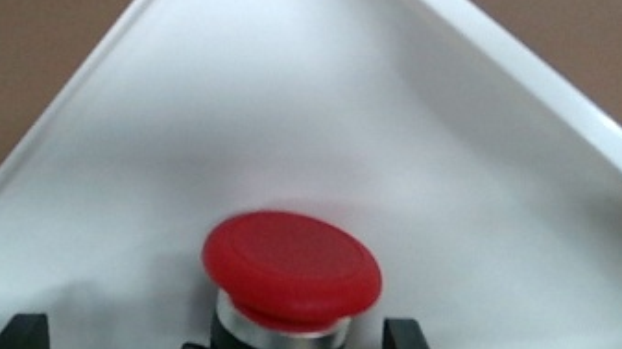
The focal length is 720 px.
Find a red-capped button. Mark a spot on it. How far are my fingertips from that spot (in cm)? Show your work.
Where the fingertips would meet: at (221, 348), depth ≈ 16.4 cm
Red-capped button: at (292, 272), depth ≈ 15.0 cm
Forward = object depth − fingertip depth = 15.0 − 16.4 = -1.4 cm
Right of the fingertips ≈ 1.6 cm
Down from the fingertips ≈ -2.1 cm
Distance = √(forward² + right² + down²) = √((-1.4)² + 1.6² + (-2.1)²) = 3.0 cm
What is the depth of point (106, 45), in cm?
15.6
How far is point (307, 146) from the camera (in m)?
0.163
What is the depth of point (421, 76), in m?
0.155
